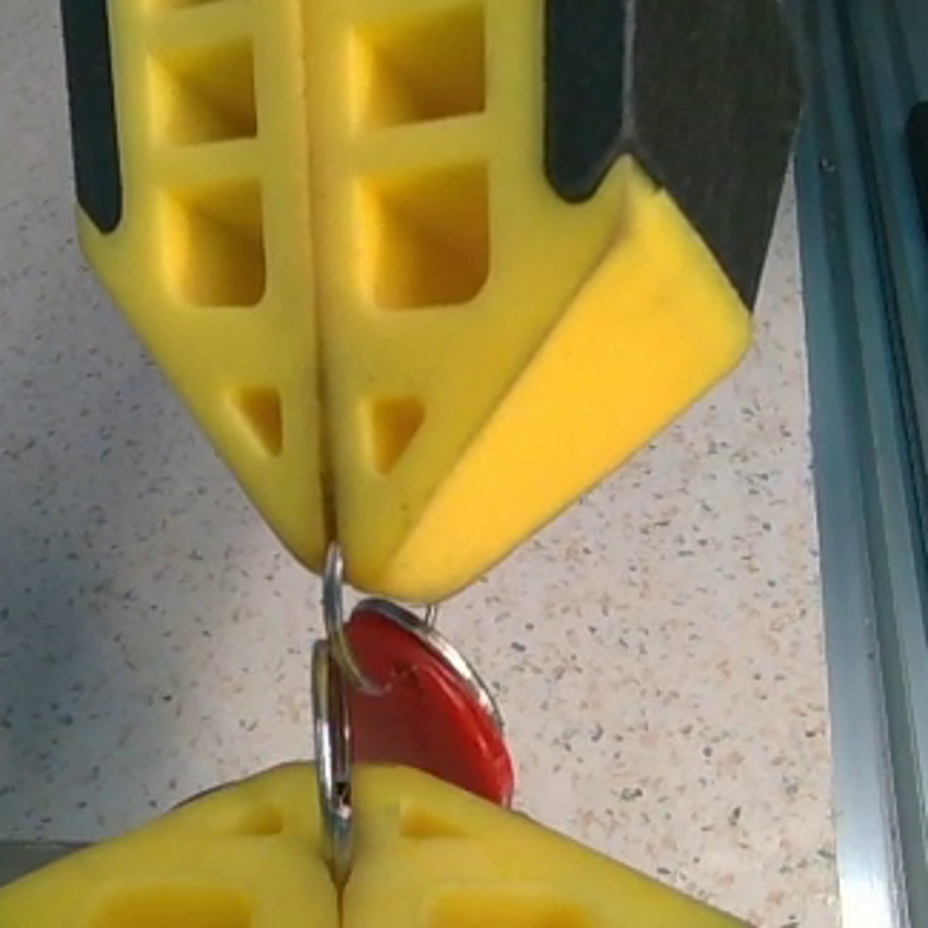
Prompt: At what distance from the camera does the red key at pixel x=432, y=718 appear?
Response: 9.5cm

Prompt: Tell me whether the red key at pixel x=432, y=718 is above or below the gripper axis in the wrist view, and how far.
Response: Up by 0.7cm

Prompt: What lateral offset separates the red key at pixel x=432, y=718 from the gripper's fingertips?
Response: Right by 0.8cm

